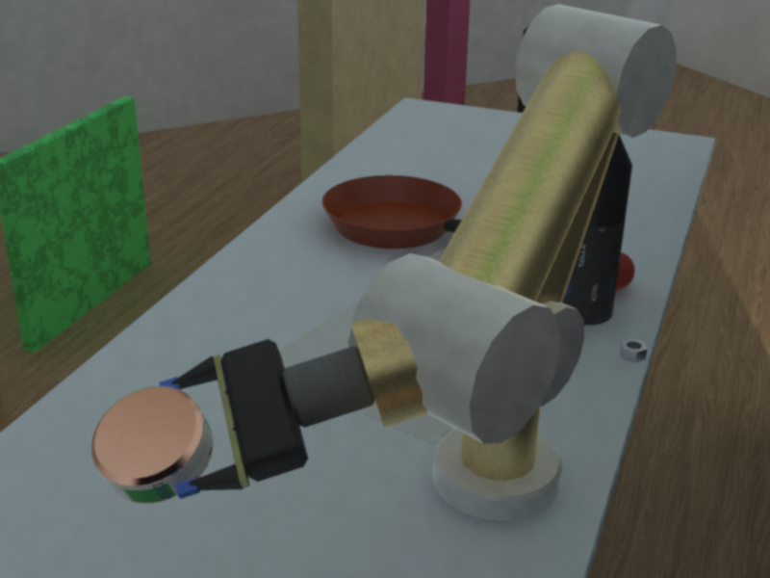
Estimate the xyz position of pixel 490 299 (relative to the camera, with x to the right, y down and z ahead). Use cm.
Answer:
(7.5, 0.7, 75.0)

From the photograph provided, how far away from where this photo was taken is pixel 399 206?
1.88 meters

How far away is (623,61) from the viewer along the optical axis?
0.98 meters

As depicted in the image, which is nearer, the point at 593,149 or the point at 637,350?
the point at 593,149

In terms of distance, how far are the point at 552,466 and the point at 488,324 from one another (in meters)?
0.48

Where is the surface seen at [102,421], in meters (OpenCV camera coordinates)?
(-0.211, 0.099, 0.782)

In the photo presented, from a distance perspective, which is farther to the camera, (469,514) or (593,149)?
(469,514)

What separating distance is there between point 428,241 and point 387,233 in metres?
0.08

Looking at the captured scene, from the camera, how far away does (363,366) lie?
2.534ft

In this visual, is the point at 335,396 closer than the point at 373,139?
Yes

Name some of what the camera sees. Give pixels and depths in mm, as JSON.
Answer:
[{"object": "can", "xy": [152, 444], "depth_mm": 762}]

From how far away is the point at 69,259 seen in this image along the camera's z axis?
278.8 centimetres

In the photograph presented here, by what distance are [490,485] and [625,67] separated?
0.46 m

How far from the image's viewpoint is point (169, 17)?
13.429 ft

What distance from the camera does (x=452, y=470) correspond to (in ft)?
3.78

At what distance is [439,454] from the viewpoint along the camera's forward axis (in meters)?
1.18

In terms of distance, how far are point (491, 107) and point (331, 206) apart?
2907 millimetres

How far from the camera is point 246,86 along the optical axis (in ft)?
14.32
